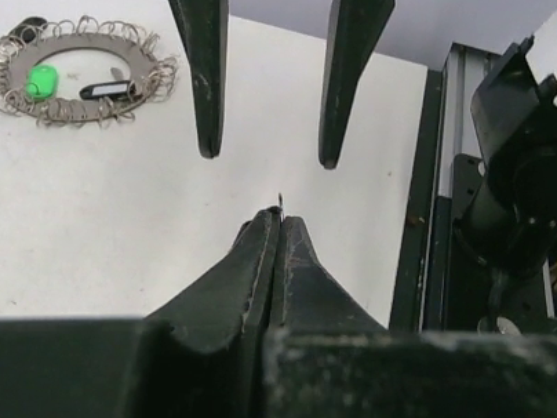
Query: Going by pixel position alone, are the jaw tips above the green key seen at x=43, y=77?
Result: no
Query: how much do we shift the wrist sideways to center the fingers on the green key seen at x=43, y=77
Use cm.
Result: 22.1 cm to the left
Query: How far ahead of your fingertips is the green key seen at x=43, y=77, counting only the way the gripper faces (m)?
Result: roughly 0.268 m
